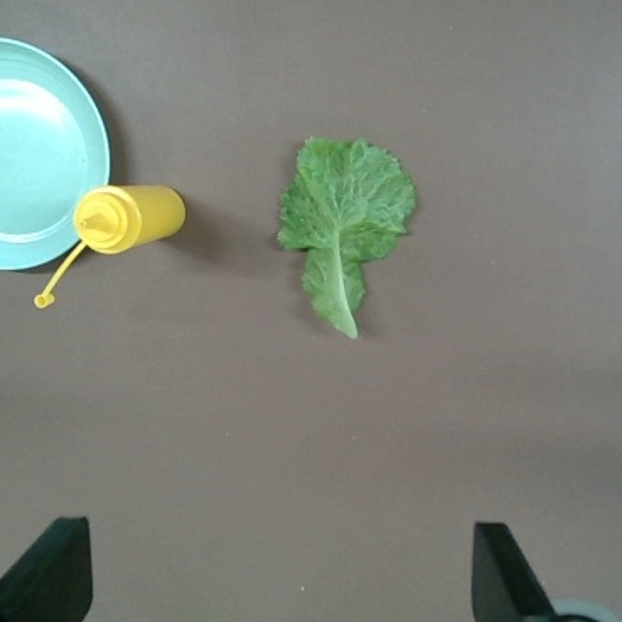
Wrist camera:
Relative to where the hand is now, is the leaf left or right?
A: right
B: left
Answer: A
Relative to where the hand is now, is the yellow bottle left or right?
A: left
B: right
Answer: A
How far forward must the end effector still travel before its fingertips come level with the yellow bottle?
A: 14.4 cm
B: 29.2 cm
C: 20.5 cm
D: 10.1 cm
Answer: B
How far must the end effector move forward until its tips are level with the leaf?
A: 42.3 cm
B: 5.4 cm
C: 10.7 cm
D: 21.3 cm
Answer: A
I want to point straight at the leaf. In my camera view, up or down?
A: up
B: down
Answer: A
